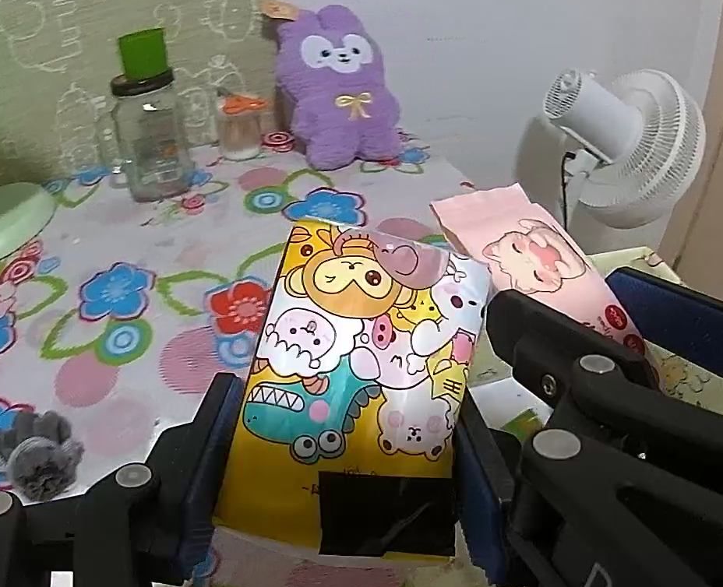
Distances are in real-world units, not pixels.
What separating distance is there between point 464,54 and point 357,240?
2.267ft

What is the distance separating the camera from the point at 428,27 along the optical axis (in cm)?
62.6

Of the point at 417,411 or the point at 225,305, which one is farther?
the point at 225,305

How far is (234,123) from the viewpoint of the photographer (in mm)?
535

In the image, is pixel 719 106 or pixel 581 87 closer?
pixel 581 87

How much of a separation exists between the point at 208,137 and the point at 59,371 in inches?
16.12

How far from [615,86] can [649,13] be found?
0.275m

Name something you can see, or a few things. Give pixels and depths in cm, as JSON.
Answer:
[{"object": "flowered tablecloth", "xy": [113, 311], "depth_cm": 35.8}, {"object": "yellow cartoon pack", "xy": [362, 373], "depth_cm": 9.9}]

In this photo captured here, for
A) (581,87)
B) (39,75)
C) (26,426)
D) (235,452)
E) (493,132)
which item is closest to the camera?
(235,452)

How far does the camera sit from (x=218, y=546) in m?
0.224

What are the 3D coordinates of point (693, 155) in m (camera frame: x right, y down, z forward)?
(0.505, -0.196, 0.573)

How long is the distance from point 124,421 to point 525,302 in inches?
10.65

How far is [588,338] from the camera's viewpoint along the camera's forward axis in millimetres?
95

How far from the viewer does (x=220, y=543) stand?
0.742 feet

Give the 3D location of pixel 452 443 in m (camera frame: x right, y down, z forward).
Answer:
(0.019, 0.031, 0.096)

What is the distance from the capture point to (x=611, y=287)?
5.43 inches

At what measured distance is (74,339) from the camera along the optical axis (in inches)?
13.05

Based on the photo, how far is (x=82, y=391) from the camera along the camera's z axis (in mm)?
295
